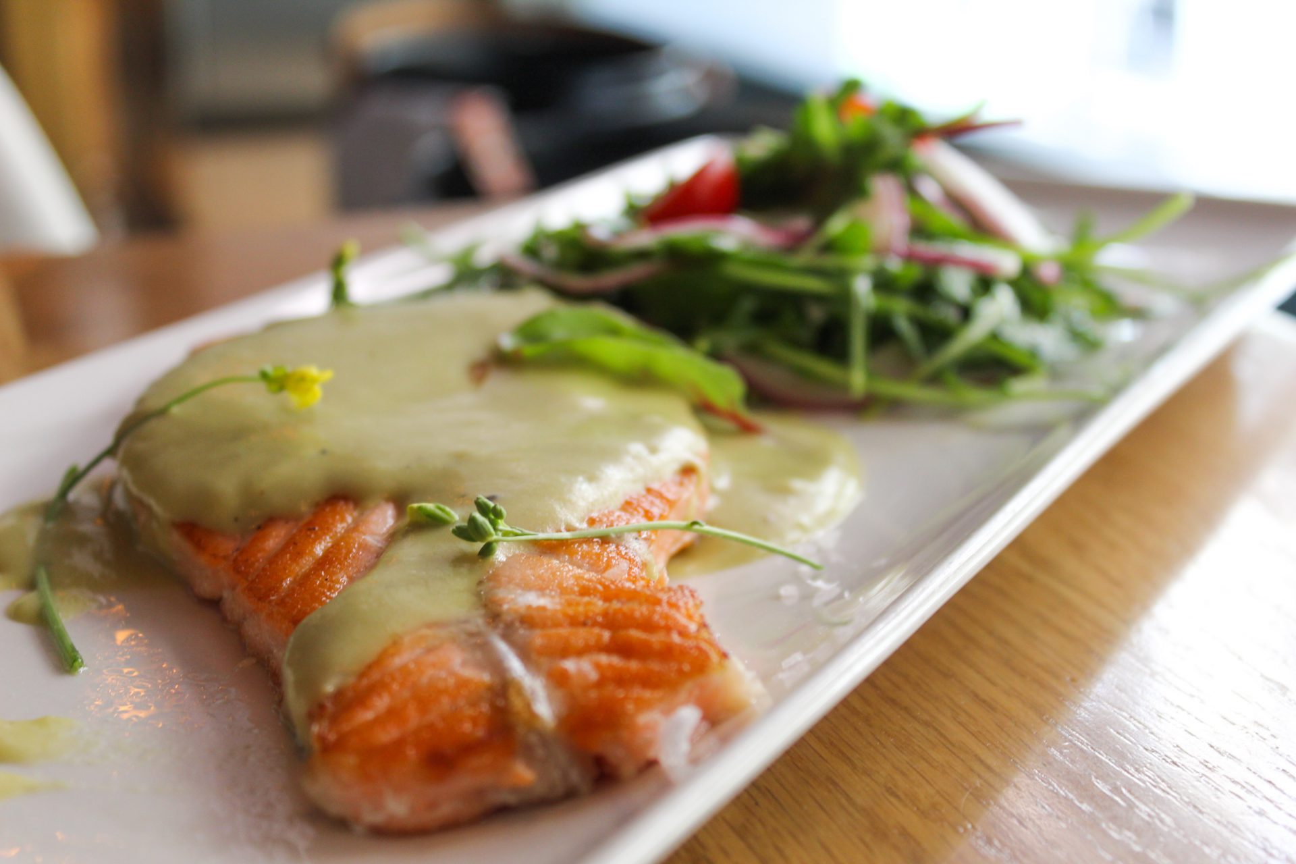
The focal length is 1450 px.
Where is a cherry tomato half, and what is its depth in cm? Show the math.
Position in the image: (698, 193)
Edges: (643, 219), (736, 175)
Span in pixels = sqrt((736 - 643)^2 + (219 - 175)^2) = 103 px
True span: about 2.4 cm
Depth = focal length * true span / span in pixels = 1450 * 2.4 / 103 = 33.8 cm
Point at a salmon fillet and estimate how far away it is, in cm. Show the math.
Position in the image: (487, 670)
Edges: (197, 592), (757, 686)
Span in pixels = sqrt((757 - 197)^2 + (686 - 592)^2) = 568 px
True span: about 7.8 cm
Depth = focal length * true span / span in pixels = 1450 * 7.8 / 568 = 19.9 cm
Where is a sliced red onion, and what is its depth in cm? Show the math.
Position in the image: (715, 225)
Edges: (588, 236), (811, 228)
Span in pixels = sqrt((811 - 588)^2 + (236 - 228)^2) = 223 px
True span: about 5.0 cm
Depth = focal length * true span / span in pixels = 1450 * 5.0 / 223 = 32.5 cm
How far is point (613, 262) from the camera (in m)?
0.326
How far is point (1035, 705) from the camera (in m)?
0.219
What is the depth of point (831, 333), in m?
0.322
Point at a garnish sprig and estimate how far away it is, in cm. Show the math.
Position in the image: (504, 531)
Edges: (411, 520), (819, 566)
Span in pixels = sqrt((819 - 411)^2 + (566 - 520)^2) = 411 px
True span: about 6.0 cm
Depth = focal length * true span / span in pixels = 1450 * 6.0 / 411 = 21.2 cm
